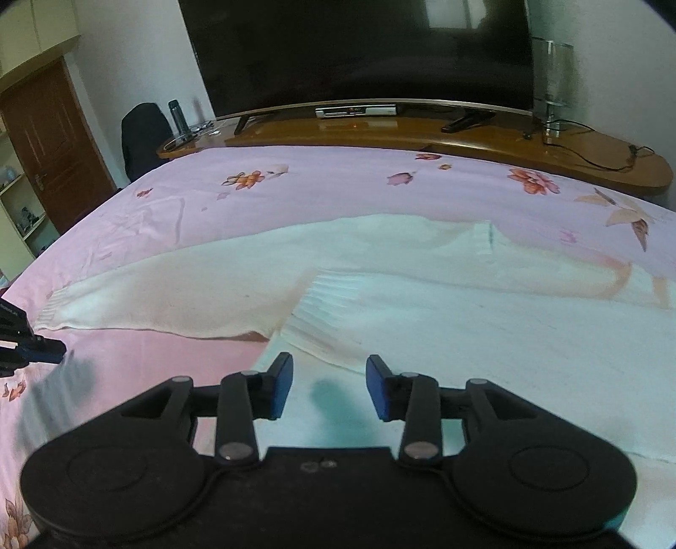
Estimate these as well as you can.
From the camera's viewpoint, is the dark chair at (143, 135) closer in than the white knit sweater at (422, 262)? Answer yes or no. no
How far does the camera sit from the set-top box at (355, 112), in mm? Roughly 860 mm from the viewpoint.
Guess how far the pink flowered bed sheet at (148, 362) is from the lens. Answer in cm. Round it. Close to 22 cm.
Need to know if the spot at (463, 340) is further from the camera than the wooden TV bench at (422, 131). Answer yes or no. no
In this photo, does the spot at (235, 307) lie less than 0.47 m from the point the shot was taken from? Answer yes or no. yes
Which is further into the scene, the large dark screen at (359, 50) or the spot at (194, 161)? The large dark screen at (359, 50) is farther.
